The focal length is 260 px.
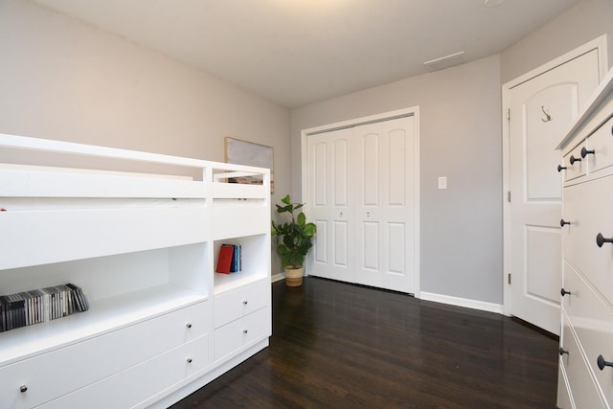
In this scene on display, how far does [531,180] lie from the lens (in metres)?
2.11

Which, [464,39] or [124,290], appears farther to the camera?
[464,39]

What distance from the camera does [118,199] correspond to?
1.21 meters

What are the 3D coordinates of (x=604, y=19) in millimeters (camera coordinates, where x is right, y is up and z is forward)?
(1849, 1145, 1614)

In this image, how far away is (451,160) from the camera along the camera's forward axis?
260 cm

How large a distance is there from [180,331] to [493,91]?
3.10 meters

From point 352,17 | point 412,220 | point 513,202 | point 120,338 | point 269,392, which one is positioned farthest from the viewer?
point 412,220

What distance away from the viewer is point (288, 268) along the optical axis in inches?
130

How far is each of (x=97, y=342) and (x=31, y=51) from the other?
185 cm

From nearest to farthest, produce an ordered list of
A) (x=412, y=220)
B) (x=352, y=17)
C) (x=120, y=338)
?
(x=120, y=338), (x=352, y=17), (x=412, y=220)

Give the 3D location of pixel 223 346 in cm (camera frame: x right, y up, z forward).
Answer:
(-51, -87, 160)

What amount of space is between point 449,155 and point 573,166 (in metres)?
1.77

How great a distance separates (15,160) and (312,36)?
2.17m

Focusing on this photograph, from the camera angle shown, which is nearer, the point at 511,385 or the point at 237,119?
the point at 511,385

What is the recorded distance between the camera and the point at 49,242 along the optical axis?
1.00 m

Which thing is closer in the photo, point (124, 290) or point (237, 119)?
point (124, 290)

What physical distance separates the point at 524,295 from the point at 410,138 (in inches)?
69.5

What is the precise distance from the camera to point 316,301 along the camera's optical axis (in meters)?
2.75

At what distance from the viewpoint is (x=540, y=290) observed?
80.8 inches

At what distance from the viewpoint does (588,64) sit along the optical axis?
172 centimetres

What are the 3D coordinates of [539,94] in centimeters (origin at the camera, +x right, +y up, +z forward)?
(182, 86, 203)

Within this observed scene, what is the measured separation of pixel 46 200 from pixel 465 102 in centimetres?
311

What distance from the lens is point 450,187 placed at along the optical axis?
2.61m
